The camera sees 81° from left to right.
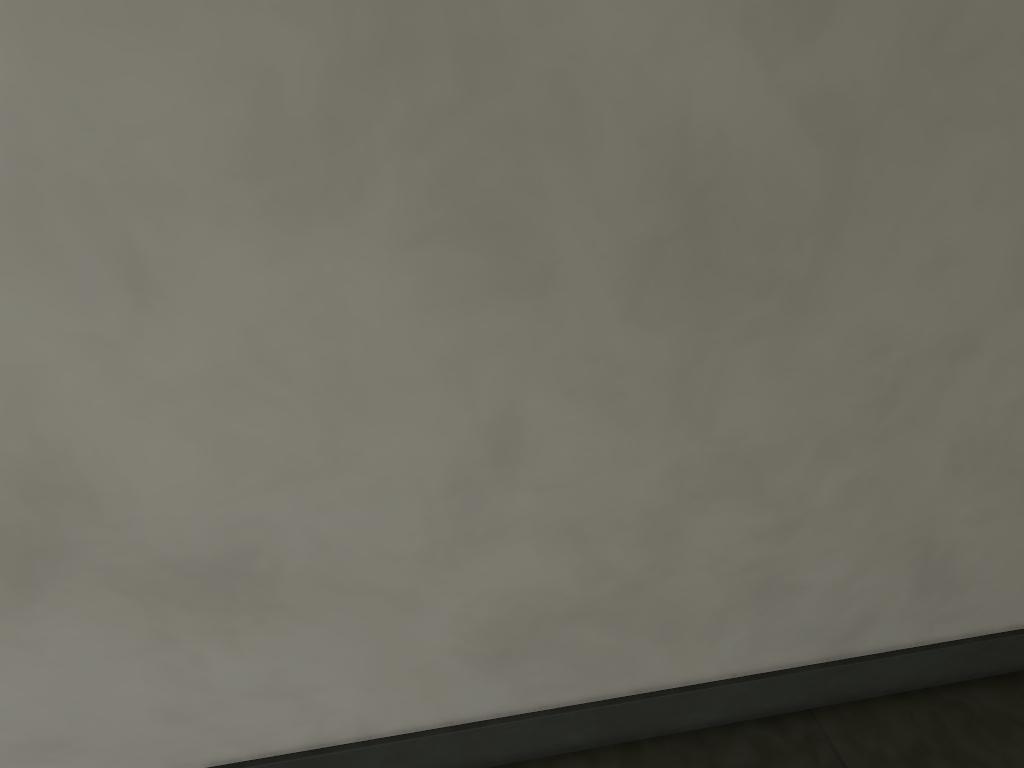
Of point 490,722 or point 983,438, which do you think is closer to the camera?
point 983,438

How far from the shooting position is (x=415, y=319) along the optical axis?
0.596 metres

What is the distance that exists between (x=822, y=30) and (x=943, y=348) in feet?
1.386

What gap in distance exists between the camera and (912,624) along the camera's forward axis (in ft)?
3.375

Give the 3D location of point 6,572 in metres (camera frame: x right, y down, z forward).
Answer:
(-0.563, 0.210, 0.665)

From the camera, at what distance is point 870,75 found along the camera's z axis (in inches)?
21.69

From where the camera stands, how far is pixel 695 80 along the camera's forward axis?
0.528 metres

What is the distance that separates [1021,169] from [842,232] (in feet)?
0.649

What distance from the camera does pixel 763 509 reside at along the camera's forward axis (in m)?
0.820

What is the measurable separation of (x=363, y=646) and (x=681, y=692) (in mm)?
539

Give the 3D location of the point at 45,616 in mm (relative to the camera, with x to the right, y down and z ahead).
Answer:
(-551, 274, 705)

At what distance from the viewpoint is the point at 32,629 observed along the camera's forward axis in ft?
2.334

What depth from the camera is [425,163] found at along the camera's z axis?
525 millimetres

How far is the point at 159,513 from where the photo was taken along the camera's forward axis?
2.164 feet

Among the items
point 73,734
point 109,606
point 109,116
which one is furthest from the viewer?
point 73,734

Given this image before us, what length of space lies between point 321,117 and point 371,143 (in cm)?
4.3

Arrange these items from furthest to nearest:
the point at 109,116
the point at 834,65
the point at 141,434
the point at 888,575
the point at 888,575 > the point at 141,434 > the point at 834,65 > the point at 109,116

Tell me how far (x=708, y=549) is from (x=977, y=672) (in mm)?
735

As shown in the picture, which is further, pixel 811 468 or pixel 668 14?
pixel 811 468

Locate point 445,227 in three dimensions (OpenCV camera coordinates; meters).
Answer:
(-0.062, -0.146, 0.555)

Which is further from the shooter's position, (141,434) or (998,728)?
(998,728)

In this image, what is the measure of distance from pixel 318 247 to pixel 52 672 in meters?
0.664

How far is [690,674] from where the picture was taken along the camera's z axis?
3.253ft
